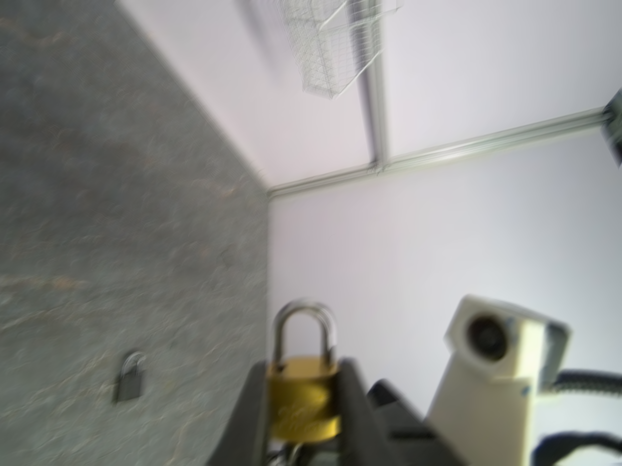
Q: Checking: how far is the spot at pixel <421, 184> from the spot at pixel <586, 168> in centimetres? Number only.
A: 39.2
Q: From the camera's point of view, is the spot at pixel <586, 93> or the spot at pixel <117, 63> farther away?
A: spot at pixel <586, 93>
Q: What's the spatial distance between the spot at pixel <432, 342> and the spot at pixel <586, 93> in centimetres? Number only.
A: 68.5
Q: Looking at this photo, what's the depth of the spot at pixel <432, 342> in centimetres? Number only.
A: 67.9
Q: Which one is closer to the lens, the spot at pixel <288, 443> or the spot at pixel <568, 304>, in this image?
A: spot at pixel <288, 443>
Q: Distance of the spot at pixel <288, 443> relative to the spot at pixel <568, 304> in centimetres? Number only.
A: 82.9
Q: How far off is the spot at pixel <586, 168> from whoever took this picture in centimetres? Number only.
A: 71.4
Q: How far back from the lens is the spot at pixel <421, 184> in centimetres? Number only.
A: 82.4
